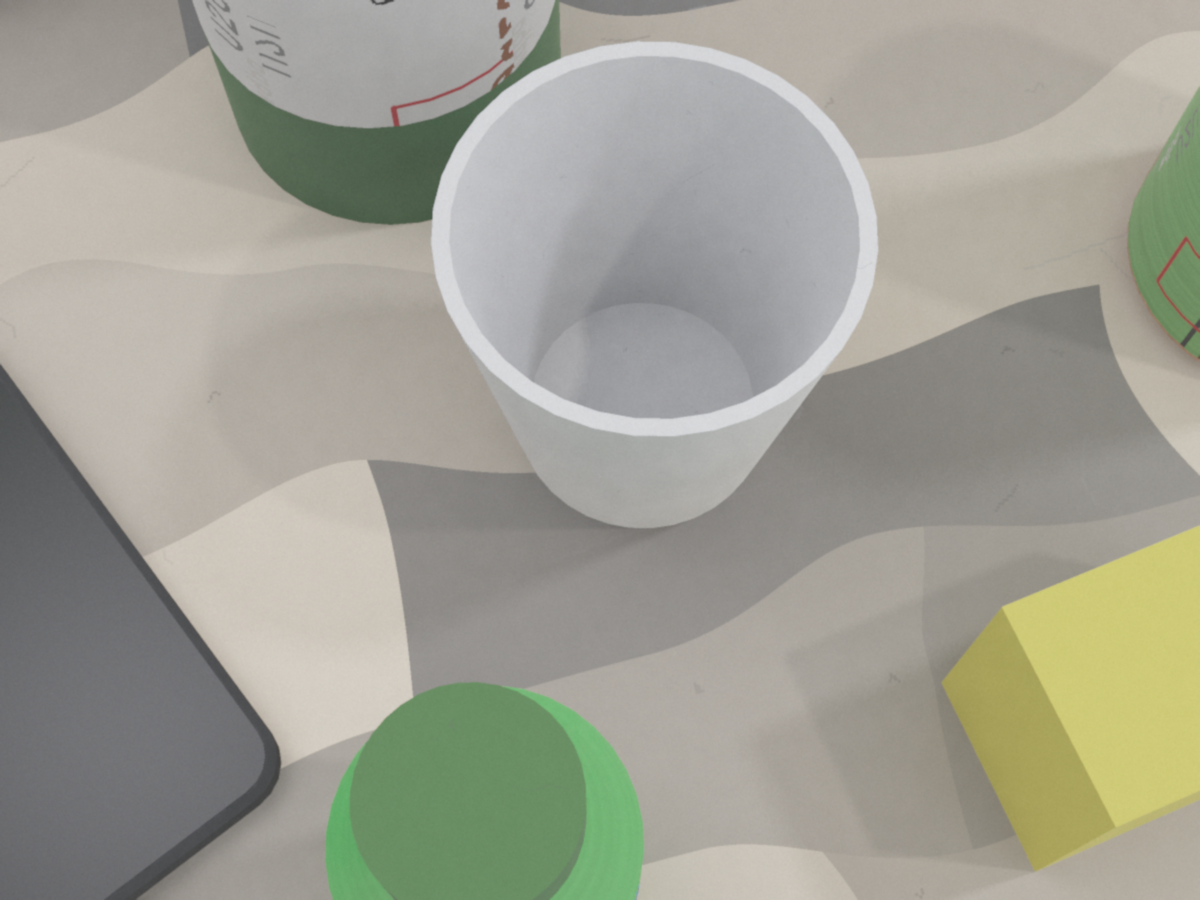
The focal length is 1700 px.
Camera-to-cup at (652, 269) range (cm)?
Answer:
35.7 centimeters
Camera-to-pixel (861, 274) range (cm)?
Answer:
28.6 centimeters
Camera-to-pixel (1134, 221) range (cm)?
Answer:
36.9 centimeters
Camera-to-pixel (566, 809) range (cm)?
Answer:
21.4 centimeters
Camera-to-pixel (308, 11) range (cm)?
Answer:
30.7 centimeters
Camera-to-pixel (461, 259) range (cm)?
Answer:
29.7 centimeters
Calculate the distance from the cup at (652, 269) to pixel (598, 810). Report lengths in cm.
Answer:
15.1 centimeters
